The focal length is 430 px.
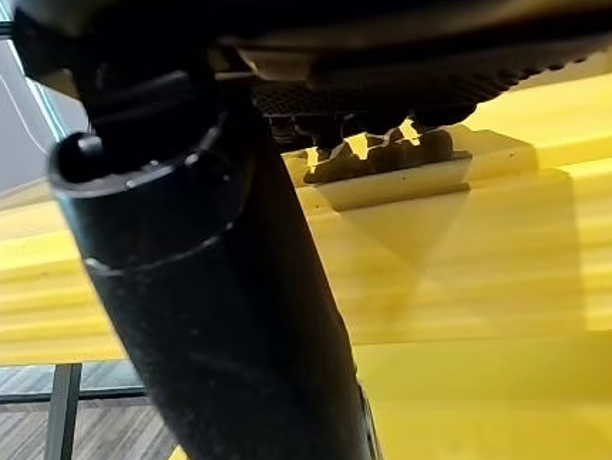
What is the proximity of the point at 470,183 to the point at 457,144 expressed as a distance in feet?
0.038

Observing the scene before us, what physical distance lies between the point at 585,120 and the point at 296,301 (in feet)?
0.324

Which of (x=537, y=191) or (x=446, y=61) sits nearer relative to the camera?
(x=446, y=61)

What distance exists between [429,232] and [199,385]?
0.234 ft

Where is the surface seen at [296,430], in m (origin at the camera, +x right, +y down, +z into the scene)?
(-0.001, 0.032, 0.069)

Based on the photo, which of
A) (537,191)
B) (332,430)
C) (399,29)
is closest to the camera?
(399,29)

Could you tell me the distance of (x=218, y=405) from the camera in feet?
0.211

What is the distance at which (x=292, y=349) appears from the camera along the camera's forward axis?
0.065 m

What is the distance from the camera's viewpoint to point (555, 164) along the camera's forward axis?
10.3 cm

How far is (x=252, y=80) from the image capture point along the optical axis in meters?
0.061

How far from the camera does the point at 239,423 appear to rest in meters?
0.066

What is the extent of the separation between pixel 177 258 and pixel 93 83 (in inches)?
0.93

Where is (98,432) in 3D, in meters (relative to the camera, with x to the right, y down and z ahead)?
(-0.462, 0.454, 1.000)

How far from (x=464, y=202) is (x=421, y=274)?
23 millimetres

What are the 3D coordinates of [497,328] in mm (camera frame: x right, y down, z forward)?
(54, 28, 118)

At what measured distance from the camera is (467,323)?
11.9 cm

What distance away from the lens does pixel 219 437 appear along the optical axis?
0.067 m

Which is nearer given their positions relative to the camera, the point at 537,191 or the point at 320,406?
the point at 320,406

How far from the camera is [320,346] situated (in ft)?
0.231

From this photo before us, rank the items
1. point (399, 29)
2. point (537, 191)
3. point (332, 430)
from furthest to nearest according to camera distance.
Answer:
point (537, 191), point (332, 430), point (399, 29)

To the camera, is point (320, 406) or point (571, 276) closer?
point (320, 406)

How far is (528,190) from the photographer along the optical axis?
0.335 feet
